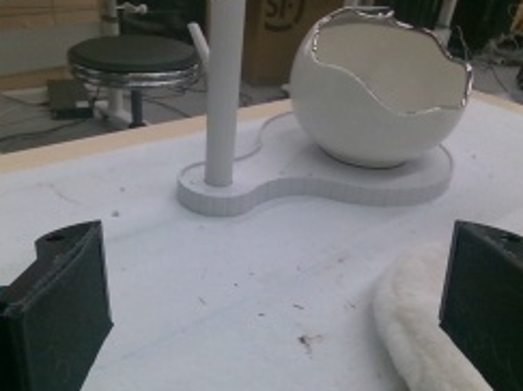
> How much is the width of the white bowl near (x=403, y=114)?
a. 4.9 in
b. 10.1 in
a.
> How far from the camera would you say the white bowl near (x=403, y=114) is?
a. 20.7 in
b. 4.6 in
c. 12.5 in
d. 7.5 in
c.
